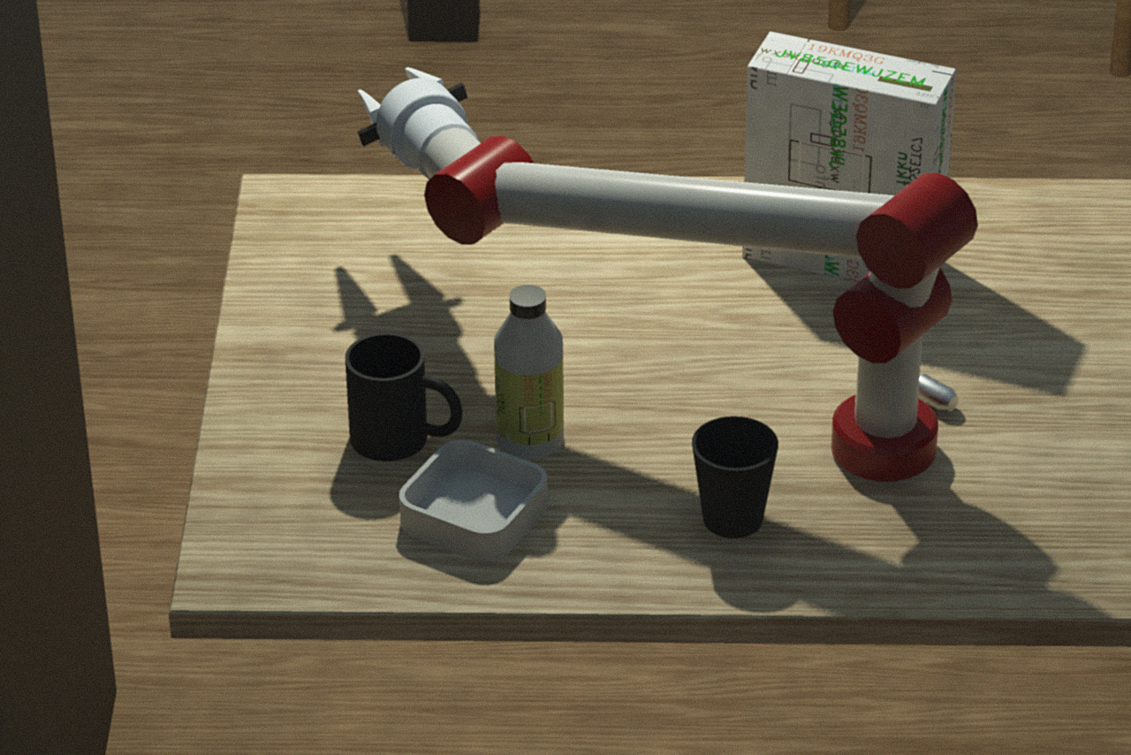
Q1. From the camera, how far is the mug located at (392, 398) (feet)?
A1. about 9.4 ft

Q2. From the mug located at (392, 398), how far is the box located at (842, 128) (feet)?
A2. about 1.5 ft

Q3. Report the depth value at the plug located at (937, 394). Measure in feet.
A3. about 9.6 ft

